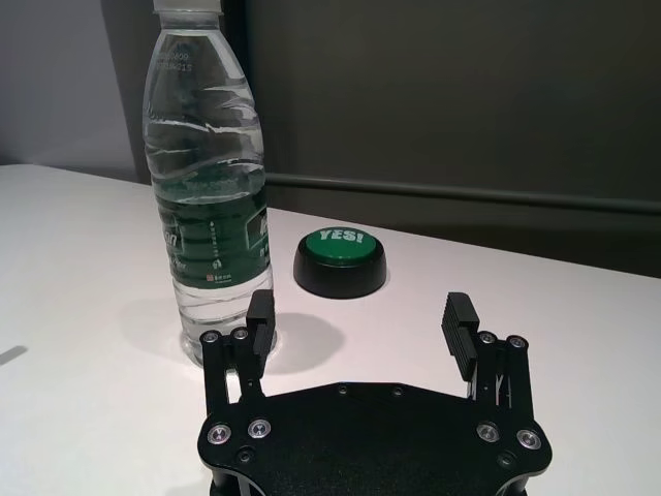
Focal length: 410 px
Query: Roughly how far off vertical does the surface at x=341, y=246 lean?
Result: 80 deg
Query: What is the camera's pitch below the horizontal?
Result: 28 deg
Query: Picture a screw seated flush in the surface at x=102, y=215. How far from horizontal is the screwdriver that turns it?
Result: 90 deg
